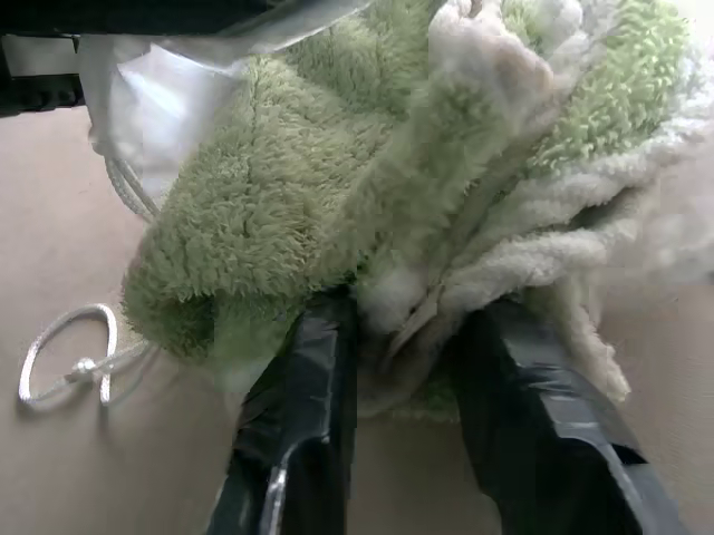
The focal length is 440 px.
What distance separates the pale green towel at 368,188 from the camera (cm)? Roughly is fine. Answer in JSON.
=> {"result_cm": 8}
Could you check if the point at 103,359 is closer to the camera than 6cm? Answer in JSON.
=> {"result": false}
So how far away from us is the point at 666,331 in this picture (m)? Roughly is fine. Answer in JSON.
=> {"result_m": 0.10}
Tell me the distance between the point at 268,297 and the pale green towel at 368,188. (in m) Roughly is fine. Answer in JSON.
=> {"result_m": 0.03}
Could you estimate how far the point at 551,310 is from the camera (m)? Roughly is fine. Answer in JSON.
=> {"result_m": 0.07}
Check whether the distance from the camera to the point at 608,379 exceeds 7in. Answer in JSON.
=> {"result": false}
